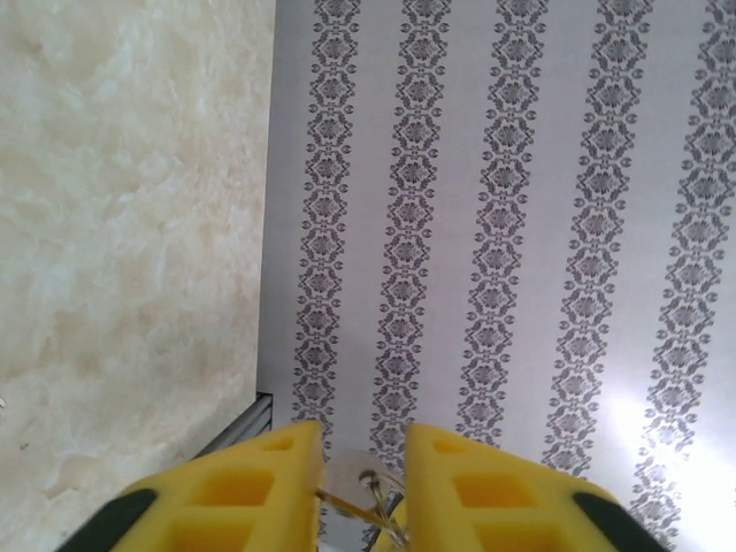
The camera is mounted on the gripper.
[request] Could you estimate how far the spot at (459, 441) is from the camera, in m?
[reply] 0.081 m.
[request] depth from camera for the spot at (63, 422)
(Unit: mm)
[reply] 314 mm.
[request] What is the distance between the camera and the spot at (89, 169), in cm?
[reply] 31.7 cm.
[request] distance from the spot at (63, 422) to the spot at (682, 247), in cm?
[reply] 74.8 cm.
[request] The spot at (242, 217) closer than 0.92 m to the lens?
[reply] Yes.
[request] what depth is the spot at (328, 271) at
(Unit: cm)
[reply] 71.5 cm.
